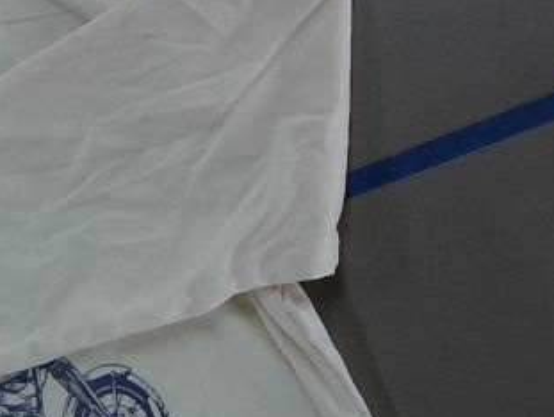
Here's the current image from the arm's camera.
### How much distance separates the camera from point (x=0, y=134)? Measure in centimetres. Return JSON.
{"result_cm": 37.4}

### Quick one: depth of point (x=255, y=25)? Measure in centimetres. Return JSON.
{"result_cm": 33.9}

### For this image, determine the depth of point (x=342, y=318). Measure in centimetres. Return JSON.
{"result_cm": 33.9}

